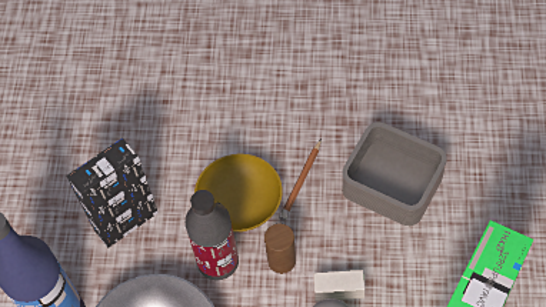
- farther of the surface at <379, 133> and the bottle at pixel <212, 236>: The surface at <379, 133>
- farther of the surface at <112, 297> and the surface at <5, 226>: The surface at <112, 297>
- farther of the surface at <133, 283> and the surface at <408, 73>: The surface at <408, 73>
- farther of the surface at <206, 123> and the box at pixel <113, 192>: The surface at <206, 123>
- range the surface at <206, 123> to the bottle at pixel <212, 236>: 0.3 m
